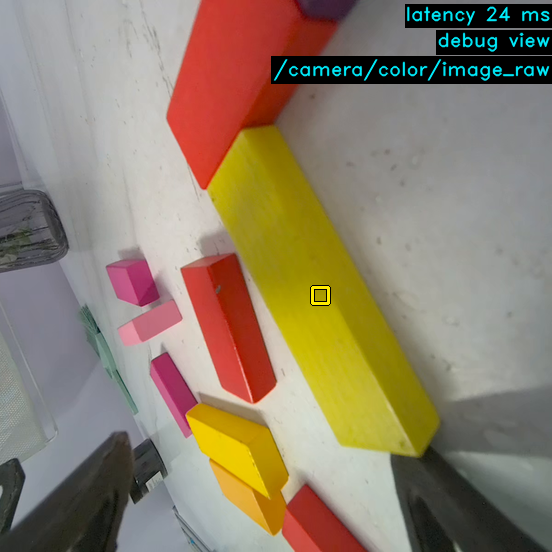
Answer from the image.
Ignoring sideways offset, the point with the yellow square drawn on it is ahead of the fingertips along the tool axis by seven millimetres.
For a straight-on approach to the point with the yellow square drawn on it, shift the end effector fifteen millimetres to the right and forty-six millimetres up.
